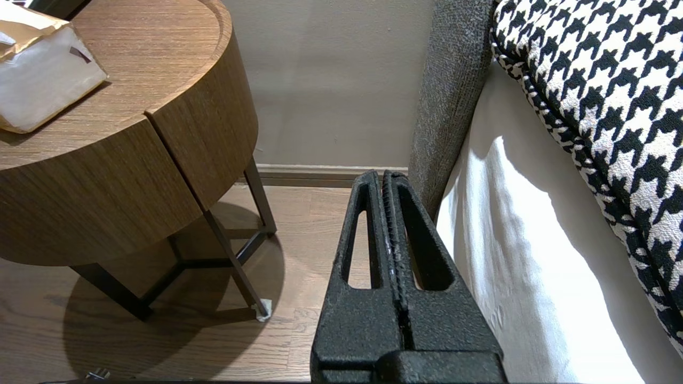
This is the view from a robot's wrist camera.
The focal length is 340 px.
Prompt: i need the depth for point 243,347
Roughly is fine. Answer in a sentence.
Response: In this image, the depth of point 243,347 is roughly 698 mm.

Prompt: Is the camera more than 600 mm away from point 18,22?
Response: Nope

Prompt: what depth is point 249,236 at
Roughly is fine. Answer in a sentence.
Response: Point 249,236 has a depth from the camera of 877 mm.

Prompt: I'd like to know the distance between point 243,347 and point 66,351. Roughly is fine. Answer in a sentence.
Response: Point 243,347 and point 66,351 sit about 362 mm from each other.

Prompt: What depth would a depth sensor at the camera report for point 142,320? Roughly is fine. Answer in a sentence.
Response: Point 142,320 appears at a camera distance of 732 mm.

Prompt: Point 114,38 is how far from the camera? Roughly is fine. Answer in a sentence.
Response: By my estimate, point 114,38 is 422 mm from the camera.

